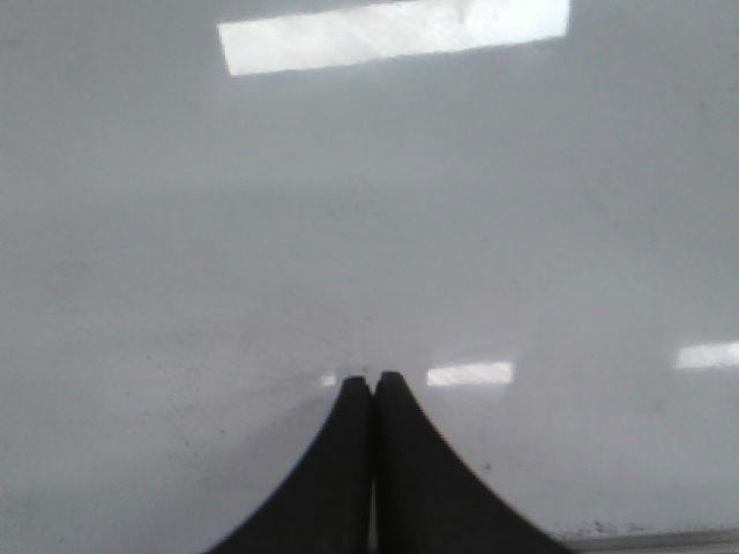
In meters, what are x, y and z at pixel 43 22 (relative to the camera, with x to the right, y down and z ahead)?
(-0.085, -0.063, 0.147)

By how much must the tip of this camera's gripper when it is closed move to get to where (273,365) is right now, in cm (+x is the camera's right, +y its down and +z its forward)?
(-2.4, -0.8, 1.6)

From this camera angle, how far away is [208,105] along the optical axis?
0.142 meters

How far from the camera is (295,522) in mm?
67

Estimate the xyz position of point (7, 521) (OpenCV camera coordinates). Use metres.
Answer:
(-0.083, 0.058, 0.128)

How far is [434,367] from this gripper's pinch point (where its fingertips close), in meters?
0.021

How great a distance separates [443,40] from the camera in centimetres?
14.3

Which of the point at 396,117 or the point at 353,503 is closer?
the point at 353,503

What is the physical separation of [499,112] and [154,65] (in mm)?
88

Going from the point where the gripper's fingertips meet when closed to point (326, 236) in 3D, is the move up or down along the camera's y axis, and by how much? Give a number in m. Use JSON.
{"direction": "up", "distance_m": 0.039}

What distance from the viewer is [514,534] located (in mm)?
64

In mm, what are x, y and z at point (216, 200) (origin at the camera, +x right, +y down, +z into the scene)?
(-39, -16, 139)

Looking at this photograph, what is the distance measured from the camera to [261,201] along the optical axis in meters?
0.139

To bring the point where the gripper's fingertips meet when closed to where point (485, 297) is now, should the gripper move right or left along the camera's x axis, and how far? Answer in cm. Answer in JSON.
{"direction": "right", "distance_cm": 2.6}

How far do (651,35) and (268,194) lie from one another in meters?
0.103

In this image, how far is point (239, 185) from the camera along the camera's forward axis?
0.139m

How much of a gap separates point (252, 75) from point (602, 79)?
0.087 metres

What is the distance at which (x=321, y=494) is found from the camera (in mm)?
73

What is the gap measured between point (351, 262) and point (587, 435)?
0.218ft

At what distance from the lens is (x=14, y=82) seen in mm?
145

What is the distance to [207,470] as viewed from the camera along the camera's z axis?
12.9 cm

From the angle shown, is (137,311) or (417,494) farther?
(137,311)

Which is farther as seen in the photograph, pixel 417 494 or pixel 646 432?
pixel 646 432

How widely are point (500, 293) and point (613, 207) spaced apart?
0.034m
